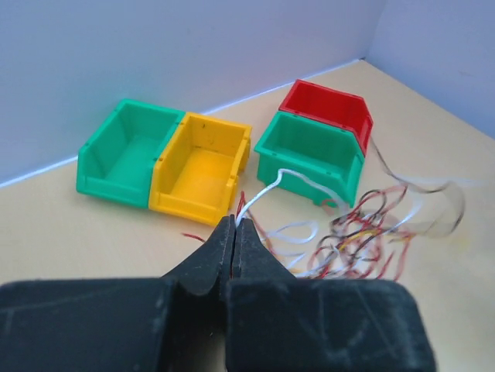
the yellow bin width: 12.1cm
the yellow bin camera depth: 54.7cm
